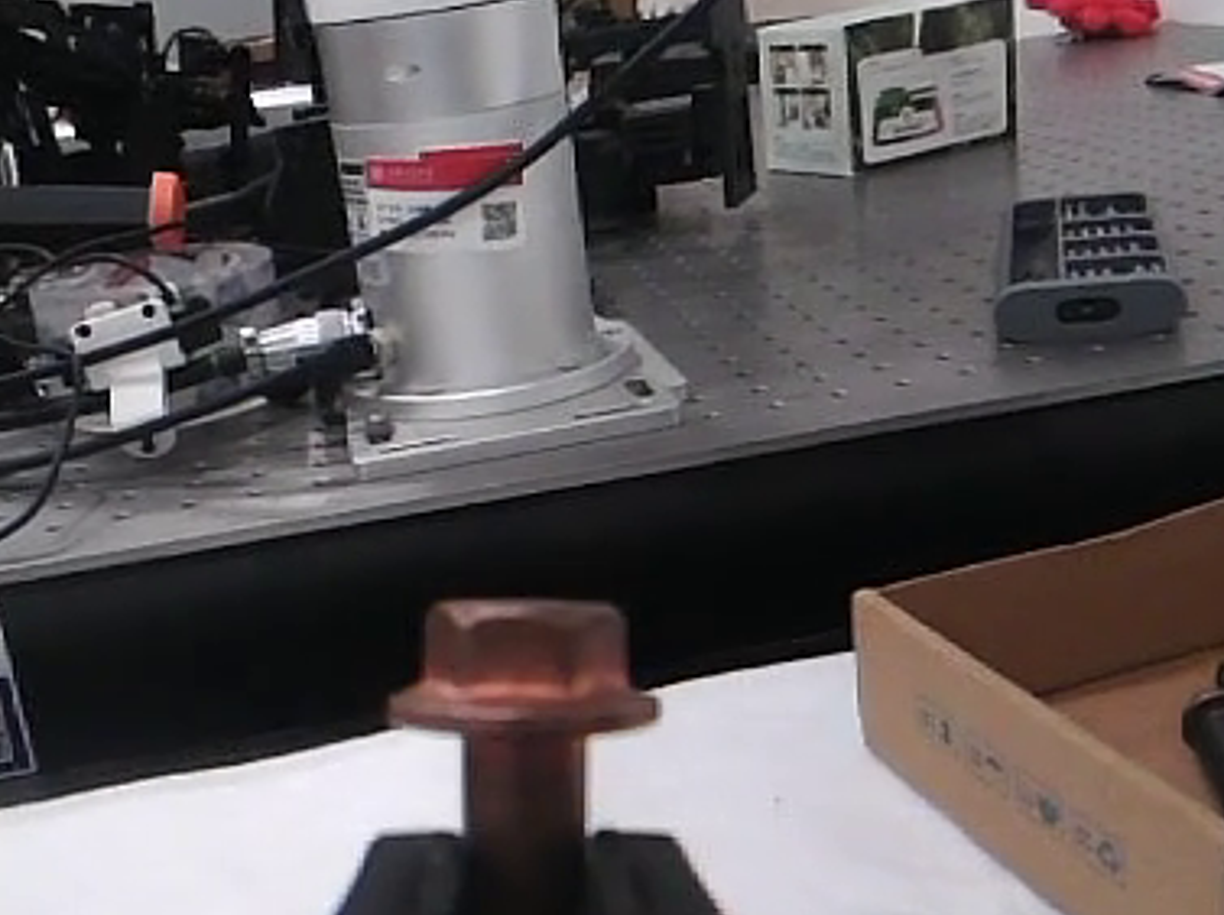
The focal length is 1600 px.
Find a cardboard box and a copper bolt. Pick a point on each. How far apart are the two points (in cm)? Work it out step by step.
Cardboard box: pixel (878, 85), depth ≈ 100.6 cm
Copper bolt: pixel (524, 676), depth ≈ 11.4 cm
Gap in the image plane ≈ 36.4 cm
Depth gap = 100.6 − 11.4 = 89.2 cm
Straight-line distance = √(gap in the image plane² + depth gap²) = √(36.4² + 89.2²) = 96.3 cm
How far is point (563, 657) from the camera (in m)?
0.115
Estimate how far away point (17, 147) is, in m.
0.929
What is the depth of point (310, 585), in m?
0.548
